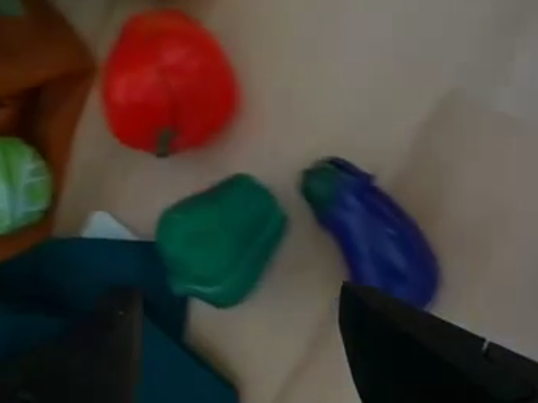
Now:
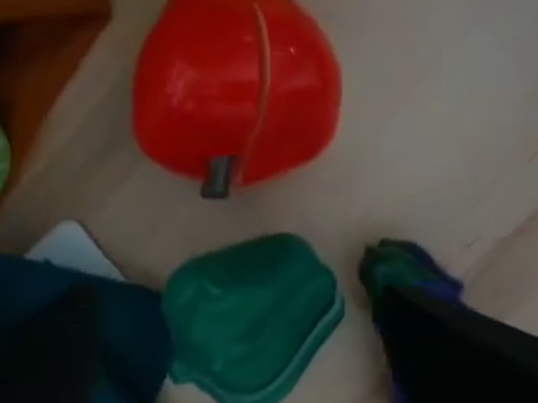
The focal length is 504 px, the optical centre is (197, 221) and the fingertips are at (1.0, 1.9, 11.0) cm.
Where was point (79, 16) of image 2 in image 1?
[76, 73]
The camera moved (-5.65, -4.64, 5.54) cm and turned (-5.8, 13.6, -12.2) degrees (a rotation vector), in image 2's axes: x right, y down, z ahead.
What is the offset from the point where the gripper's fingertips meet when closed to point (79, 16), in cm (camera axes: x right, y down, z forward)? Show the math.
In image 1: (76, 73)
Lens distortion: small
Without the rotation = (76, 73) rotated by (5.8, -13.6, 12.2) degrees = (-22, -39)
Shift in x = -22 - 79 = -101 px
Pixels from centre = -22 - 197 = -219 px
Depth = (focal length × move right - pixels from centre × move ahead) / shift = (504 × (-5.65) - (-219) × 5.54) / (-101) = (-2847.6 - (-1213.26)) / (-101) = -1634.34 / (-101) = 16.2 cm
Right of the camera = (x - centre x) × depth / focal length = (79 - 197) × 16.2 / 504 = -3.8 cm
Down from the camera = (y - centre y) × depth / focal length = (16 - 221) × 16.2 / 504 = -6.6 cm
Offset = (right, down, depth) - fingertips = (-3.8, -6.6, 16.2) - (1.0, 1.9, 11.0) = (-4.8, -8.5, 5.2) cm
Would closing now pinch that exact spot? no
